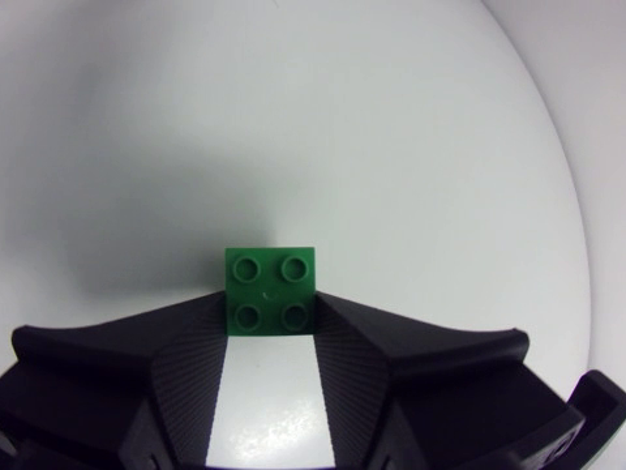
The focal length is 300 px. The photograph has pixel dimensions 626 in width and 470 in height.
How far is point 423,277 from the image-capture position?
18.1 centimetres

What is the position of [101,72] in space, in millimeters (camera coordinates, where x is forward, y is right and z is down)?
(113, -113, -89)

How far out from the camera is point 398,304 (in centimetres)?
17.0

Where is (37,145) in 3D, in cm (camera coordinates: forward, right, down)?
(9.5, -13.6, -4.4)

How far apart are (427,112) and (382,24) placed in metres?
0.097

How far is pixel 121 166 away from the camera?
0.116 metres

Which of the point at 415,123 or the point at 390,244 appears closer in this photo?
the point at 390,244

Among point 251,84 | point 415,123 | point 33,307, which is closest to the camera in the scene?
point 33,307

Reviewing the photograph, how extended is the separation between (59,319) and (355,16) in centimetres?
29.4

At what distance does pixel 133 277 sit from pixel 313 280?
7.9 cm

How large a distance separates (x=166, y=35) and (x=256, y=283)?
15.4 centimetres

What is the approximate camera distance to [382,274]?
0.168 metres

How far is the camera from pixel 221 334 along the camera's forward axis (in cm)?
9.2

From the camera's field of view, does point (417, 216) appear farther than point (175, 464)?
Yes

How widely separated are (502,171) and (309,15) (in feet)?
0.760

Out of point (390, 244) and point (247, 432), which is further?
point (390, 244)

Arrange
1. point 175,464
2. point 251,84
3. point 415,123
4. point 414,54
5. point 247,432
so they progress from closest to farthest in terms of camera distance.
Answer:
point 175,464 → point 247,432 → point 251,84 → point 415,123 → point 414,54

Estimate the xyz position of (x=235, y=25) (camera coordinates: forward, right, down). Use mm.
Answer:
(153, -46, -135)

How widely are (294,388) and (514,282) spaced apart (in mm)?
228

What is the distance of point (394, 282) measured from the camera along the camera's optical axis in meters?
0.170

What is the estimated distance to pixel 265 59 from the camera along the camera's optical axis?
0.516ft

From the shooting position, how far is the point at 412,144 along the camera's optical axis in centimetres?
19.6

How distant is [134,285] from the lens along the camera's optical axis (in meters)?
0.112
